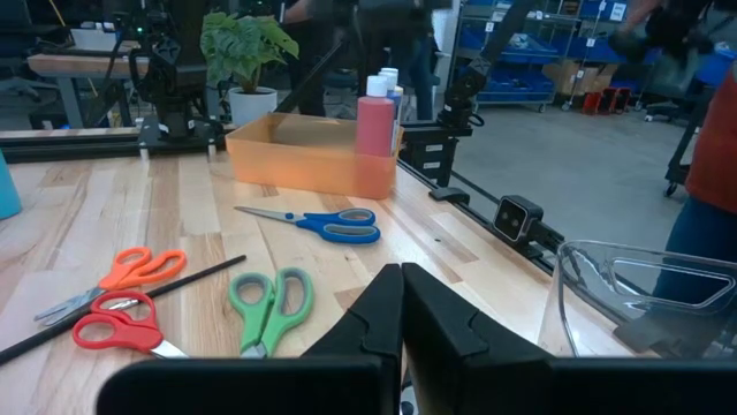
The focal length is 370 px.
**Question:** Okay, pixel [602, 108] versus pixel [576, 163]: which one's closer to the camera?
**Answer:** Pixel [576, 163].

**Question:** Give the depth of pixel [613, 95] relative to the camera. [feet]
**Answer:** Roughly 15.6 feet.

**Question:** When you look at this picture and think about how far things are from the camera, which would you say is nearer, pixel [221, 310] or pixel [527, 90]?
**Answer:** Pixel [221, 310].

